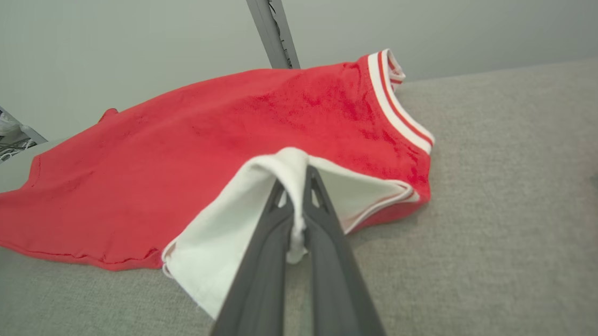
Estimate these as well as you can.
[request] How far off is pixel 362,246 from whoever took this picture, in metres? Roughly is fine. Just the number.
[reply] 0.15
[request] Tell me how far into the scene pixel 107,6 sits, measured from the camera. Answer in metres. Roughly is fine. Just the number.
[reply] 0.53
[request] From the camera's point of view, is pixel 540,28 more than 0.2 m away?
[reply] yes
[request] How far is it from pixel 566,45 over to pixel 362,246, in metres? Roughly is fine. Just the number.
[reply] 0.59
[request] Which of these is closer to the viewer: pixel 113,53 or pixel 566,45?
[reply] pixel 566,45
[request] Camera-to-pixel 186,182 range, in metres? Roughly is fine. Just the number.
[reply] 0.23
